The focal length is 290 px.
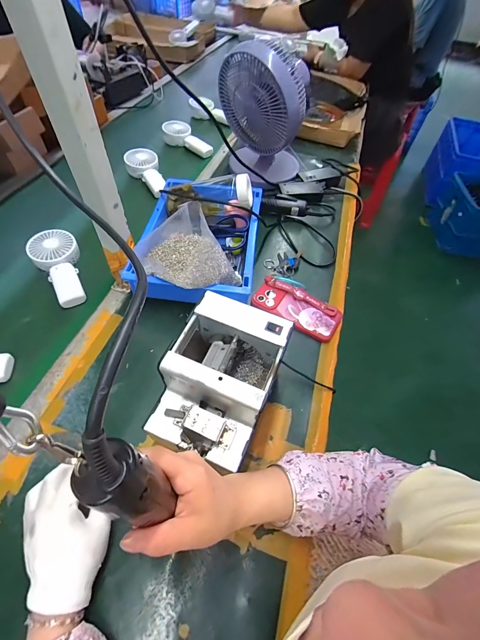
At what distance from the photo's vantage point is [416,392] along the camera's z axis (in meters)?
1.65

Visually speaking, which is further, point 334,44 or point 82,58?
point 334,44

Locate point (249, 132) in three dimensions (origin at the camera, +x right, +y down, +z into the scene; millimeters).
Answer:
(24, -456, 707)

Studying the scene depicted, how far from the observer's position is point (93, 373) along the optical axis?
1.530ft

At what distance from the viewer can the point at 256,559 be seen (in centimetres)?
35.0

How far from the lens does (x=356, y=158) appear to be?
3.034ft

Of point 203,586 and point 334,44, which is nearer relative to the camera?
point 203,586

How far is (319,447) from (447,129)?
223.5 cm

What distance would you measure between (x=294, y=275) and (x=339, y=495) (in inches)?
16.31

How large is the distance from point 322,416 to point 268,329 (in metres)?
0.19

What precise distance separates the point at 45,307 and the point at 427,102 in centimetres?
235.6

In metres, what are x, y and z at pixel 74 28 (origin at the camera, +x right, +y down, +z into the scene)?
(-0.621, -1.092, 1.089)

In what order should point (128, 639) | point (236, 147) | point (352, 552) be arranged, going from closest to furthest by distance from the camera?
point (128, 639), point (352, 552), point (236, 147)

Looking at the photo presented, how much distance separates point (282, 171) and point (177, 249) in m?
0.49

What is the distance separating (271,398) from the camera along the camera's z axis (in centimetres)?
46.9

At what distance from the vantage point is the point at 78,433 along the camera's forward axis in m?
0.42

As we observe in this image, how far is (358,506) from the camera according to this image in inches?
13.39

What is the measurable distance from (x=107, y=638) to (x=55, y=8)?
634 mm

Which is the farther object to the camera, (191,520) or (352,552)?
(352,552)

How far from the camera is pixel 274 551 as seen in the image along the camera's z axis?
13.99 inches

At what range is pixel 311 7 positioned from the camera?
1267 millimetres

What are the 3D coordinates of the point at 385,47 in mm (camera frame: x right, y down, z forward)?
(592, -1108, 1182)

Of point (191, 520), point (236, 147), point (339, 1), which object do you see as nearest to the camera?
point (191, 520)
